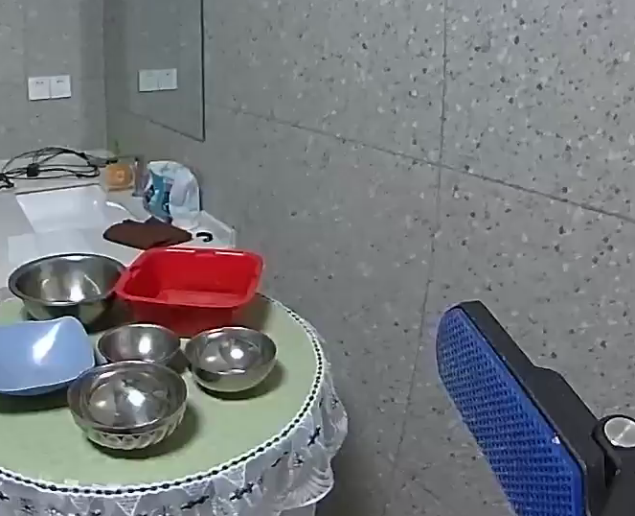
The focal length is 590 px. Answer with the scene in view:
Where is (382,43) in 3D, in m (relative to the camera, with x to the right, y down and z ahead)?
(0.118, -0.352, 0.946)

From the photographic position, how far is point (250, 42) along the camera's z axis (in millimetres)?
1276

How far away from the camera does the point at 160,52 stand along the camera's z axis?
5.603ft

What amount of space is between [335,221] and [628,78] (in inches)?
24.90

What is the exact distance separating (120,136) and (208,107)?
80.4 centimetres

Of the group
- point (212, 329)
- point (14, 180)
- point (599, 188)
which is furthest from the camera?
point (14, 180)

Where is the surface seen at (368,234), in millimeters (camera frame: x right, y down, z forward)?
(91, -41, 1065)

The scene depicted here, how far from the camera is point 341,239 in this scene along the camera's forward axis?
1.13 metres

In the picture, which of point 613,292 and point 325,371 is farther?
point 325,371

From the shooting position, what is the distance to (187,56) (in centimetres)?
155.6

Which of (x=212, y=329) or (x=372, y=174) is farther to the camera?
(x=372, y=174)

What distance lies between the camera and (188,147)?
1.63m

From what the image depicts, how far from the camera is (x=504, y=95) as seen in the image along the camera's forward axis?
78.0 centimetres

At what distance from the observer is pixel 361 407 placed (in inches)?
45.33

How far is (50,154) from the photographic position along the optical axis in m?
2.16

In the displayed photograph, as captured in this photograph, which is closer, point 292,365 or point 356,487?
point 292,365

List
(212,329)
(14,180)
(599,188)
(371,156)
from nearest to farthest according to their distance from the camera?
(599,188)
(212,329)
(371,156)
(14,180)

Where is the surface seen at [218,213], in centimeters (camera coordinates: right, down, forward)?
(-25.9, -11.7, 153.5)

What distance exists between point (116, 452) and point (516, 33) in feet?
2.41

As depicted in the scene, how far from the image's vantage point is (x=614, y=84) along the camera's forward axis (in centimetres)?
64.2

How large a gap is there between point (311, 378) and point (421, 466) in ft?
1.19

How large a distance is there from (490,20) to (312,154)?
1.613ft

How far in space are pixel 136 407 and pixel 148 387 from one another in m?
0.03
